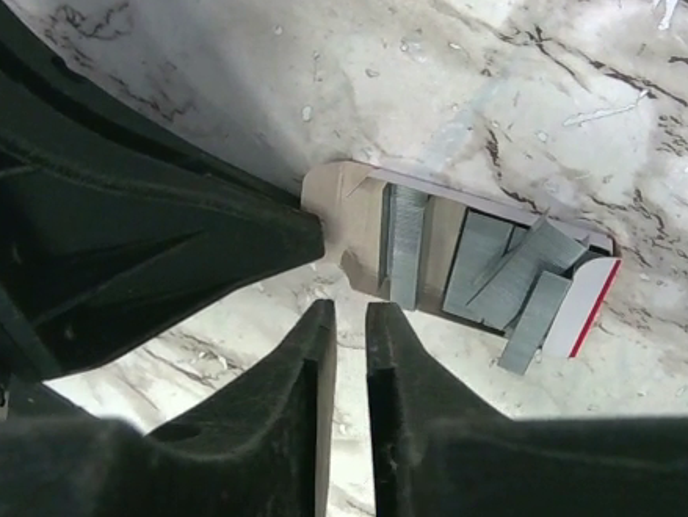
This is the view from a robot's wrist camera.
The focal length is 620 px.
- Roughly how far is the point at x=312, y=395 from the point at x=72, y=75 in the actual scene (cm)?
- 10.5 centimeters
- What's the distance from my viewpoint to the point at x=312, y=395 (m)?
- 0.092 meters
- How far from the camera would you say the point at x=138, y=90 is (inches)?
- 7.5 inches
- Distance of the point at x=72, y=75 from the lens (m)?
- 0.149 meters
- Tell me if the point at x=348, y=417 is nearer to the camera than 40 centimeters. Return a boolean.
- True
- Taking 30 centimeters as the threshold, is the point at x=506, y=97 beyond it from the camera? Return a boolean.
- False
